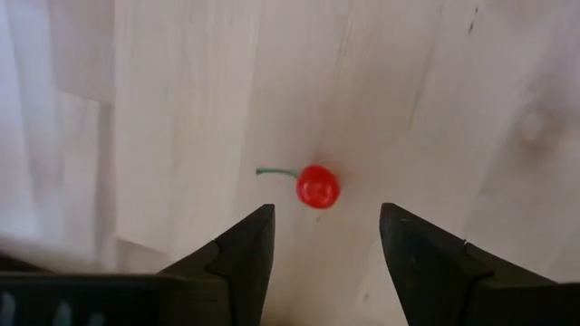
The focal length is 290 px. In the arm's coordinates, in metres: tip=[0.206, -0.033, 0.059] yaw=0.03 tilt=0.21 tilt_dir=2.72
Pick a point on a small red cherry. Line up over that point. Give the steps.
Small red cherry: at (316, 186)
Spot straight below the gripper: (330, 178)
Error right in the image: about -0.007 m
Error up in the image: about -0.005 m
Image right, in the arm's axes = (cos(yaw), sin(yaw)) = (cos(0.03), sin(0.03)) = (1.000, 0.030)
Image up, in the arm's axes = (-sin(yaw), cos(yaw)) = (-0.030, 1.000)
Move = error right * image right + error up * image up = -0.007 * (1.000, 0.030) + (-0.005) * (-0.030, 1.000) = (-0.007, -0.005) m
Target = tip + move = (0.206, -0.033) + (-0.007, -0.005) = (0.199, -0.038) m
Length of the move = sqrt((-0.007)^2 + (-0.005)^2) = 0.009 m
Lined up already (within 0.02 m)? 0.009 < 0.02, so yes
